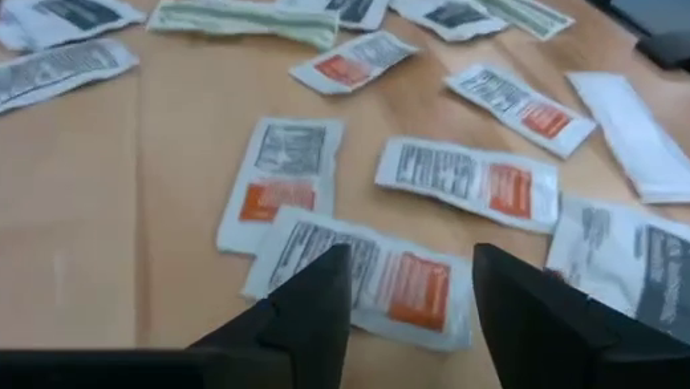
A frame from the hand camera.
how far between pixel <499, 359> and pixel <405, 344>
(Unit: centimetres) No need to be exact.
3 centimetres.
how far between pixel <216, 227> and pixel <349, 29>
(Unit: centimetres) No need to be exact.
13 centimetres.
how far between pixel <218, 185> and pixel <216, 213>
(Unit: centimetres) No need to be exact.
1 centimetre.
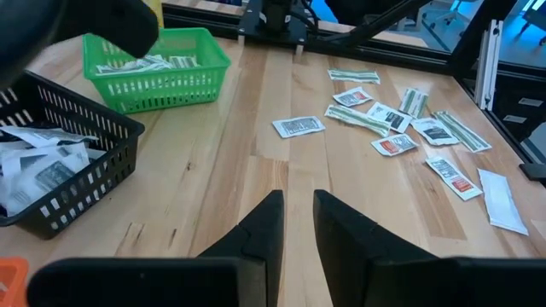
how far between pixel <187, 93> and pixel <450, 55>
(Unit: centimetres) No need to be exact.
51 centimetres.
how far between pixel <270, 154> and pixel <46, 72>
(Unit: centimetres) No need to be exact.
32 centimetres.
how far between pixel <392, 128> and pixel <99, 132>
(Unit: centimetres) No need to be exact.
35 centimetres.
